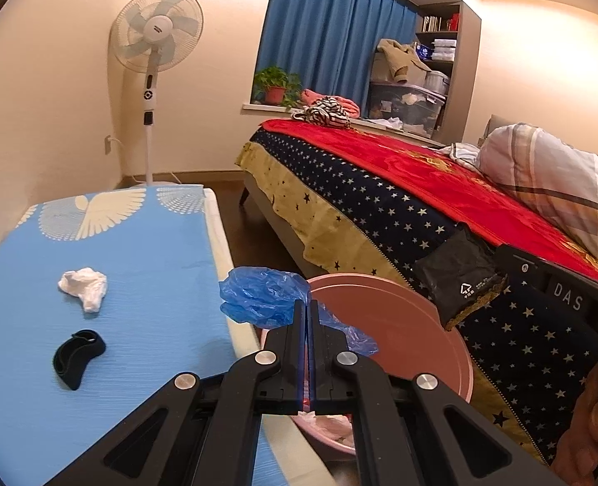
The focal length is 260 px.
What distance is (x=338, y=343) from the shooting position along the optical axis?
0.304 feet

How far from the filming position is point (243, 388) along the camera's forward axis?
64mm

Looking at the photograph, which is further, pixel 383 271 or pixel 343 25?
pixel 343 25

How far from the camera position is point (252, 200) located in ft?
4.49

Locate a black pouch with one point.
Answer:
[459,278]

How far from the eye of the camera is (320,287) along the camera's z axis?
0.34 m

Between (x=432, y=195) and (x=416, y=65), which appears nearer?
(x=432, y=195)

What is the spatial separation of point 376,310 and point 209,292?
0.24 metres

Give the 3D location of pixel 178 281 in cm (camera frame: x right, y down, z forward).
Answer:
(-14.3, 4.5, 28.0)

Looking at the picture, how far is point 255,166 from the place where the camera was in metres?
1.02

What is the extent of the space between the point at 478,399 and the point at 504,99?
3.03m

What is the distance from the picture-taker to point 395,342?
14.14 inches

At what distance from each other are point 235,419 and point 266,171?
0.91 metres

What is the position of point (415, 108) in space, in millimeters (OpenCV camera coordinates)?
(1018, -1192, 1884)

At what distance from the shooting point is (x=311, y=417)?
31.4cm

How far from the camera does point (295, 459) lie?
0.450 ft

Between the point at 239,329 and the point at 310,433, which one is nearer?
the point at 310,433

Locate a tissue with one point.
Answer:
[84, 288]

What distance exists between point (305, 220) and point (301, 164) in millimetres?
148
